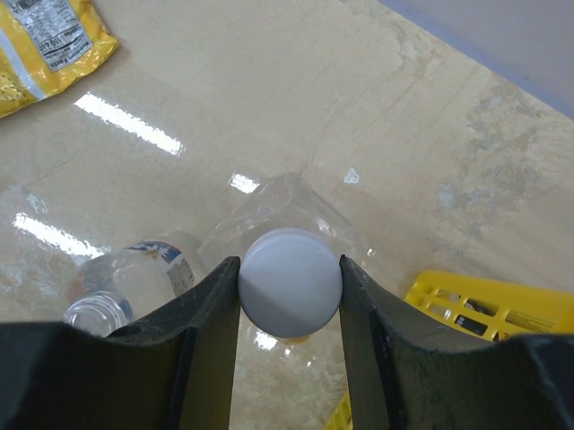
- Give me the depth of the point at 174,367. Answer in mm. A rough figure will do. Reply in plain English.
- It's about 63 millimetres away.
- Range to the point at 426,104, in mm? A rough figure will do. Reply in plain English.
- Its depth is about 387 millimetres.
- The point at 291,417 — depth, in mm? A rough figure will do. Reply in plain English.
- 394 millimetres or so.
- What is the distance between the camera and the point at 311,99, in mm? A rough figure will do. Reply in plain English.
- Roughly 375 millimetres.
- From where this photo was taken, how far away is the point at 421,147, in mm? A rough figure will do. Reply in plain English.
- Its depth is about 389 millimetres.
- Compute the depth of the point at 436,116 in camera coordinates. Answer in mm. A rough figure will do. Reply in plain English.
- I'd say 388 millimetres.
